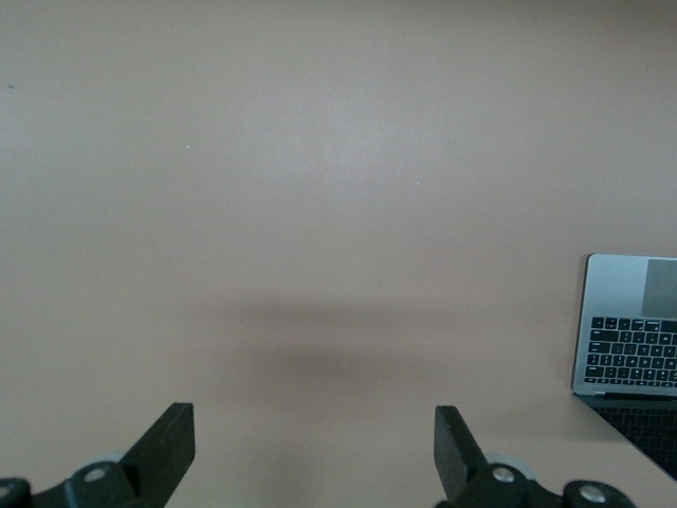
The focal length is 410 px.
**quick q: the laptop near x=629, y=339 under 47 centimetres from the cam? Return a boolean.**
False

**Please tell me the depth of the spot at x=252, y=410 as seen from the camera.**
61.7 centimetres.

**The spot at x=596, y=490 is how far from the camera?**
9.5 centimetres.

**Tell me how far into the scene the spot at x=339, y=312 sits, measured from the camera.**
60.0 centimetres.

